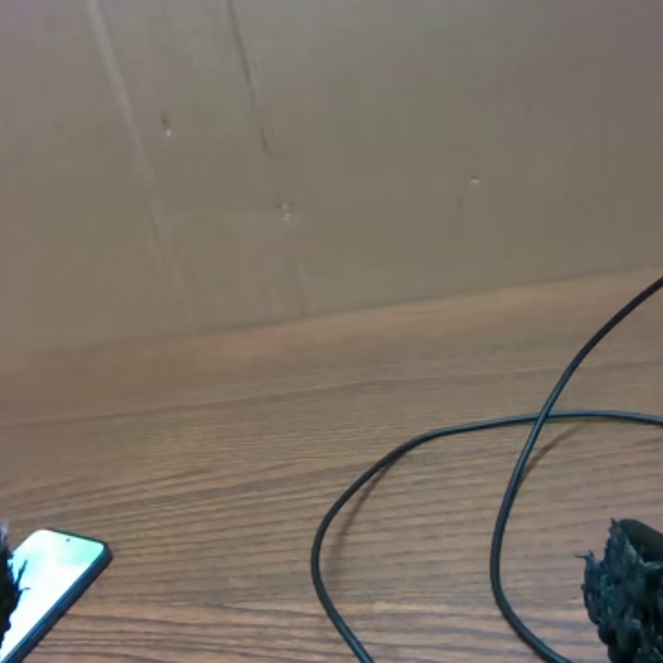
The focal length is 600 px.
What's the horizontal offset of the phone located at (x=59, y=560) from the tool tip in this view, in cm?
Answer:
Around 16.9 cm to the left.
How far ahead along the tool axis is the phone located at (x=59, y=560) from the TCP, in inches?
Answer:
8.6 in more.
